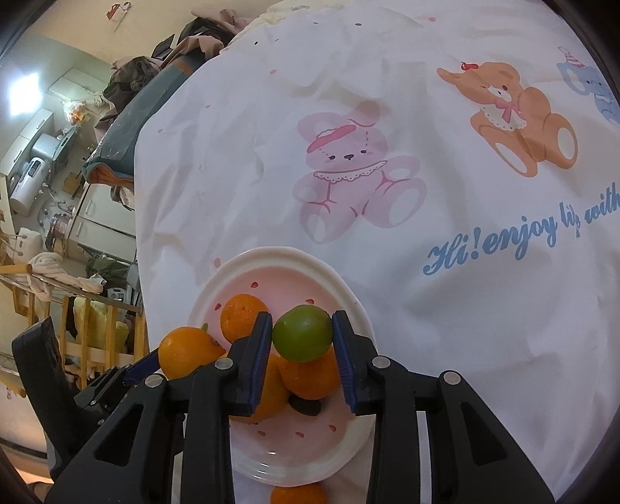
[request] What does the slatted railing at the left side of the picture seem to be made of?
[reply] Wood
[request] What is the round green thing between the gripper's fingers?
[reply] A green citrus fruit, like a lime
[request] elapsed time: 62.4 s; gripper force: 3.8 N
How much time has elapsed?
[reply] 62.4 s
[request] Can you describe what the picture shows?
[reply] A black gripper holds a green fruit over a plate of orange fruits, on a white cloth printed with teddy bears, with a cluttered room in the background.
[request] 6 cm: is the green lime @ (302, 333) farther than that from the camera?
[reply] yes
